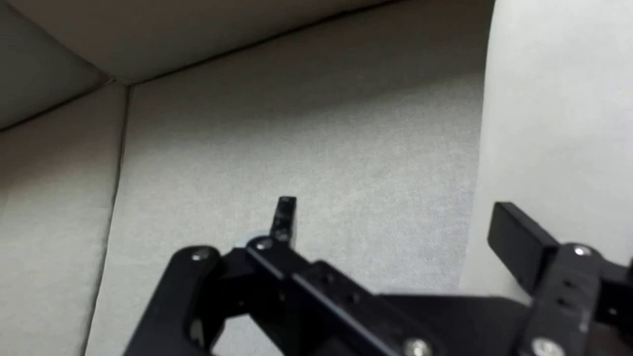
How much distance separates the camera from the surface at column 163, row 187 in inches? A rough figure will do. Answer in a sentence.
Relative to the camera, the surface at column 163, row 187 sits at a depth of 21 inches.
Of the surface at column 89, row 212 and the surface at column 387, row 31, which sits deeper in the scene? Answer in a sentence.
Of the pair the surface at column 89, row 212 and the surface at column 387, row 31, the one farther out is the surface at column 89, row 212.
What is the direct line distance between the surface at column 177, row 313 and the surface at column 387, row 31 in inches? A rough figure will do. Answer in a sentence.
From the surface at column 177, row 313 to the surface at column 387, row 31 it is 16 inches.
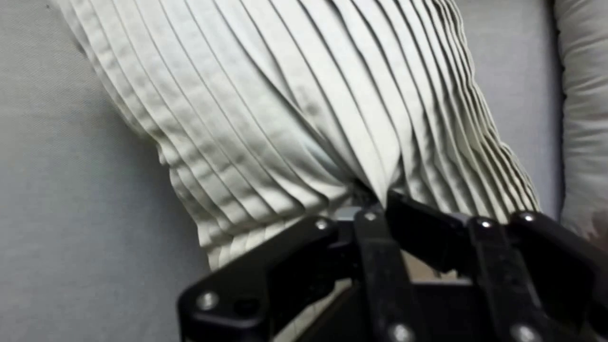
How much distance separates the camera from the surface at column 119, row 195 in inches? A rough figure will do. Answer in a sentence.
Relative to the camera, the surface at column 119, row 195 sits at a depth of 14 inches.
Of the surface at column 578, row 138 and the surface at column 112, row 183, which sits deeper in the scene? Answer in a sentence.
Of the pair the surface at column 578, row 138 and the surface at column 112, row 183, the one farther out is the surface at column 578, row 138.
What is the direct line distance between the surface at column 549, row 202 and the surface at column 52, row 208 in inches? A rough figure will do. Answer in a sentence.
From the surface at column 549, row 202 to the surface at column 52, row 208 it is 24 inches.
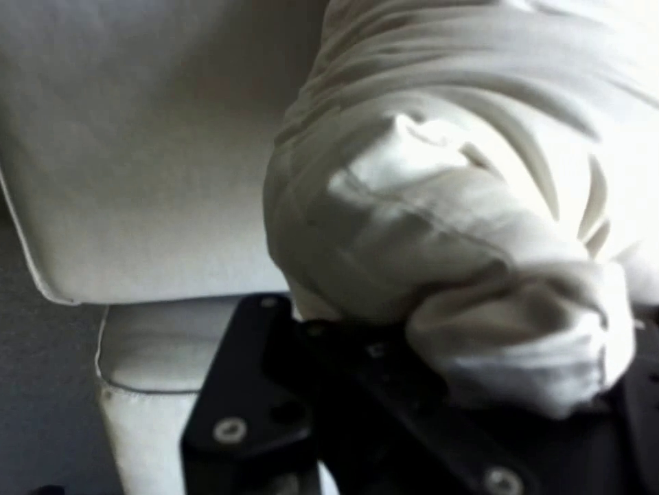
How much distance separates the camera from the surface at column 495, row 324 in inches? A rough figure will do. Answer in a sentence.
Relative to the camera, the surface at column 495, row 324 sits at a depth of 4 inches.
Of the surface at column 584, row 395 and the surface at column 81, row 264, which sits deeper in the scene? Answer in a sentence.
Of the pair the surface at column 584, row 395 and the surface at column 81, row 264, the one farther out is the surface at column 81, row 264.
What is the direct line distance between the surface at column 81, row 264 and the surface at column 584, row 395 in inches? A rough figure will do. Answer in a sentence.
From the surface at column 81, row 264 to the surface at column 584, row 395 it is 17 inches.
